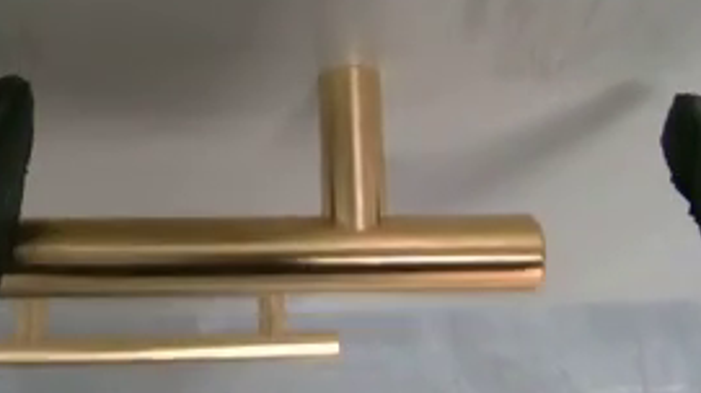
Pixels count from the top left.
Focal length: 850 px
- If you measured straight from the spot at (697,389) to the spot at (510,339) with a ruler, what would you get? A rough figure will do.
- 5 in
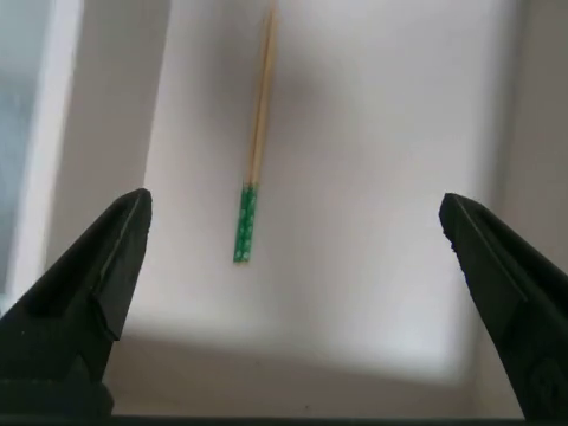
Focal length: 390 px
- If you measured straight from the spot at (50,96) to the drawer floor at (379,260) with a ruler, what would you get? A rough figure will do.
- 12 in
